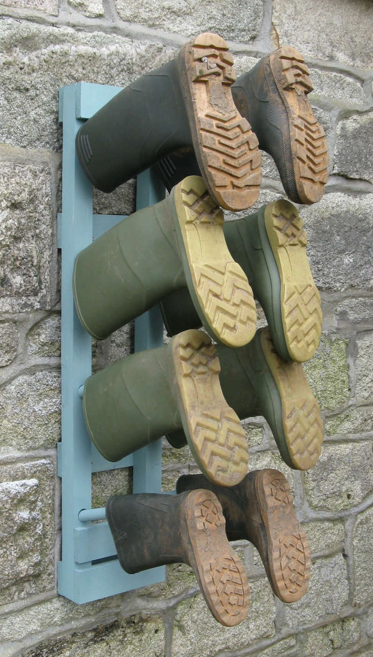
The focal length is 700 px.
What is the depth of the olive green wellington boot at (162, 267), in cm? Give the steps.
Opposite edges: (73, 289), (251, 289)
True size ≈ 23.9 cm
Size in pixels = 251 − 73 = 178 px
Distance = focal length × true size / size in pixels = 700 × 23.9 / 178 = 94.0 cm
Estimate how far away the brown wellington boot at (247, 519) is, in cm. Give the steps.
Opposite edges: (182, 475), (301, 597)
True size ≈ 24.2 cm
Size in pixels = √((301 − 182)² + (597 − 475)²) = 170 px
Distance = focal length × true size / size in pixels = 700 × 24.2 / 170 = 99.6 cm
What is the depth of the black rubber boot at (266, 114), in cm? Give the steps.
Opposite edges: (157, 165), (329, 165)
True size ≈ 22.7 cm
Size in pixels = 329 − 157 = 172 px
Distance = focal length × true size / size in pixels = 700 × 22.7 / 172 = 92.4 cm
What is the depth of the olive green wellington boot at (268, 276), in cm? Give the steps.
Opposite edges: (284, 199), (284, 360)
True size ≈ 22.3 cm
Size in pixels = 360 − 199 = 161 px
Distance = focal length × true size / size in pixels = 700 × 22.3 / 161 = 97.0 cm
